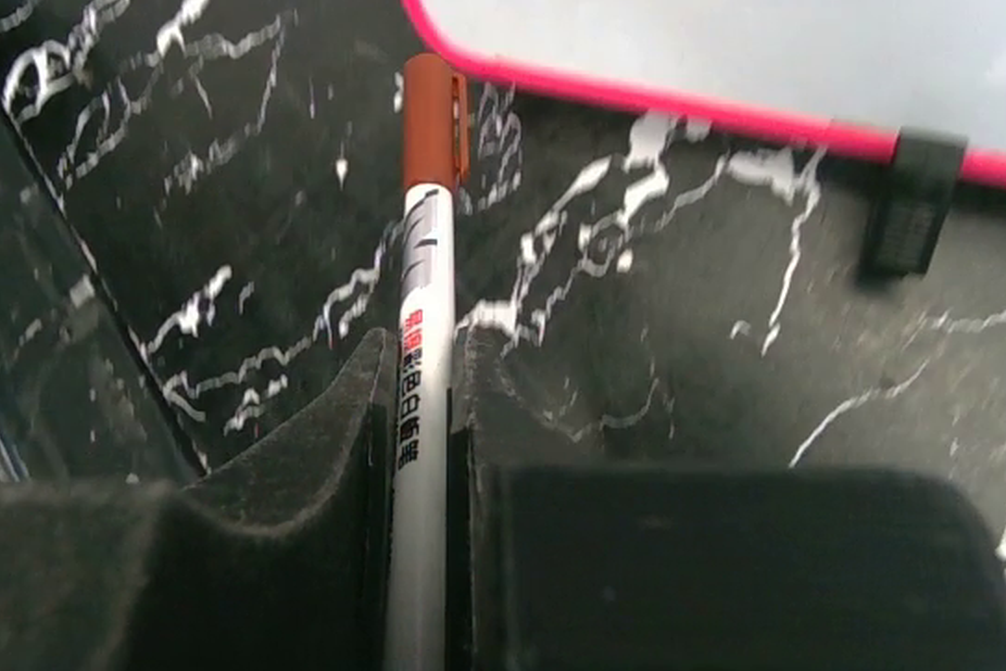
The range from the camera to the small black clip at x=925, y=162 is 16.5 cm.
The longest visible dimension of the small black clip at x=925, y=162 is 3.1 cm.
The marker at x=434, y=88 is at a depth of 18.4 cm.
